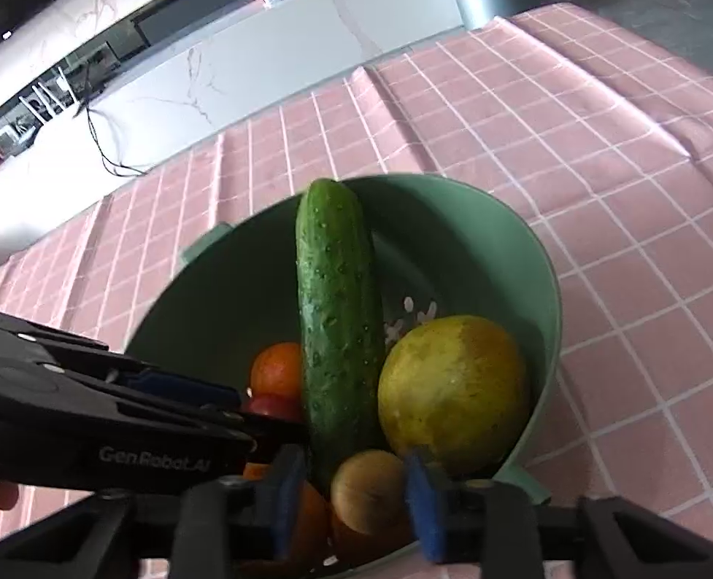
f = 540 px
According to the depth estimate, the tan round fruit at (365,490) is 13.9 centimetres from the camera.
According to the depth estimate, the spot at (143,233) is 50.9 centimetres from the camera.
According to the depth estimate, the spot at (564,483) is 20.7 centimetres from the camera.
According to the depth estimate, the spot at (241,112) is 169.5 centimetres from the camera.
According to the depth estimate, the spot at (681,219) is 27.5 centimetres from the camera.
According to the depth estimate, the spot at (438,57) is 53.5 centimetres from the camera.
